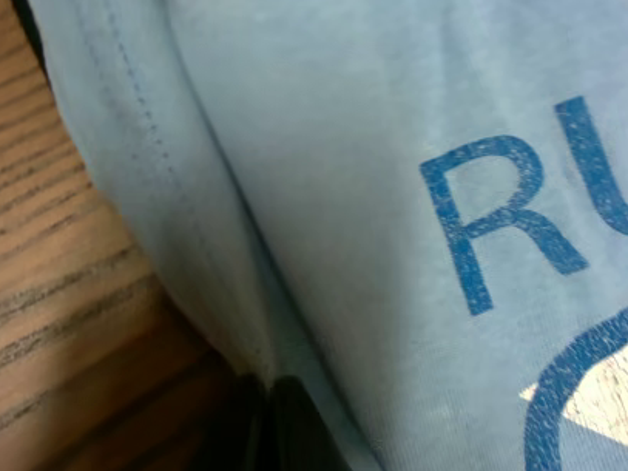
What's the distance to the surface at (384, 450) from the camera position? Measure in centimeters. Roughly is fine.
10
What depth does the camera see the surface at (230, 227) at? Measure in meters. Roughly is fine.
0.10
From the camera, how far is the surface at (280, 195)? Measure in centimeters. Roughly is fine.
10
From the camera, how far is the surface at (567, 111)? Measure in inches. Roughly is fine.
4
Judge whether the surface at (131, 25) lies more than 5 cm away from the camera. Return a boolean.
true
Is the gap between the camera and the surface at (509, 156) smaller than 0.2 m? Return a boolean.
true
